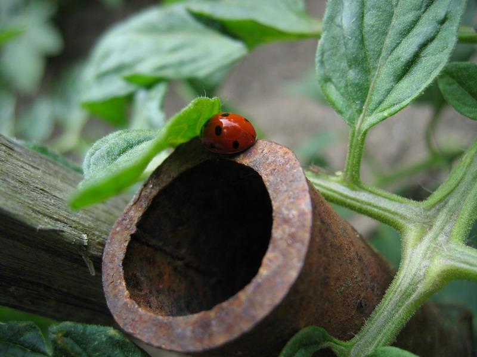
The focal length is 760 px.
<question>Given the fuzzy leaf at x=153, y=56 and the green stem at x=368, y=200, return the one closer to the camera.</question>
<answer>green stem</answer>
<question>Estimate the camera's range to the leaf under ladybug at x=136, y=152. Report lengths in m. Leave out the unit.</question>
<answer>0.094</answer>
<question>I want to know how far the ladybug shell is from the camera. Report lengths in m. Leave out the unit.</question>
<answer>0.096</answer>
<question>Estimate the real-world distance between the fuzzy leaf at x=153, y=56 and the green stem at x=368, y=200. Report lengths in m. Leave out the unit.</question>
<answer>0.057</answer>
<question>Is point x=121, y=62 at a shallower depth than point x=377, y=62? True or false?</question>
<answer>False</answer>
